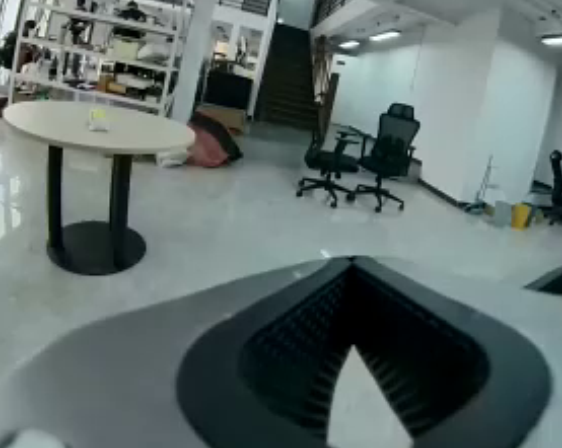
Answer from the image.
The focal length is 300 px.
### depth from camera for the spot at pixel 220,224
238.4 cm from the camera.

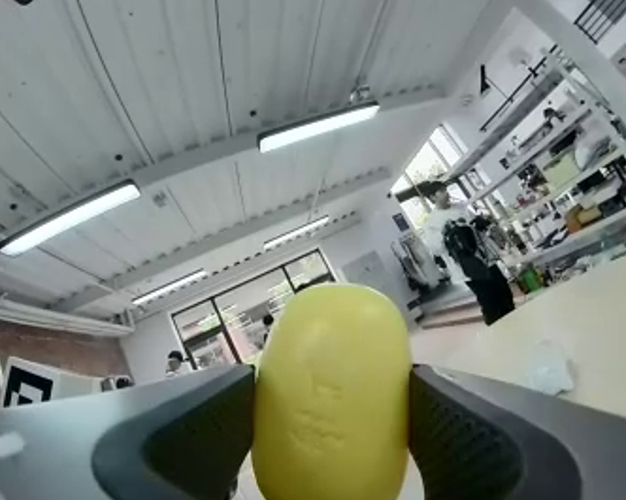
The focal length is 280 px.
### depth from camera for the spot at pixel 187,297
488.8 cm from the camera.

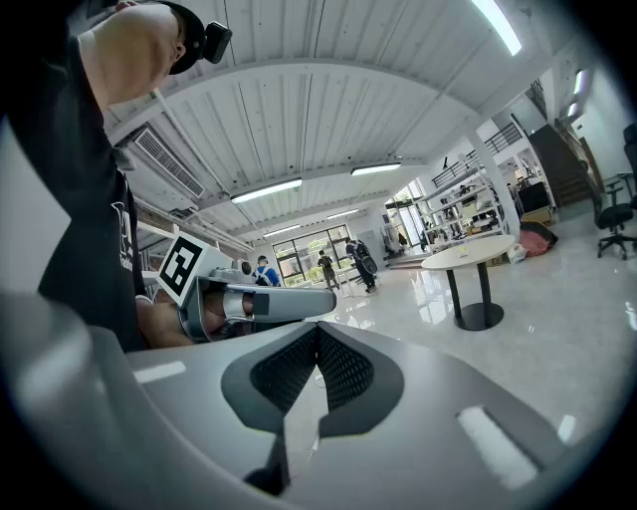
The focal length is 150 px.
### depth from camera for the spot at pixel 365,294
368.3 cm from the camera.

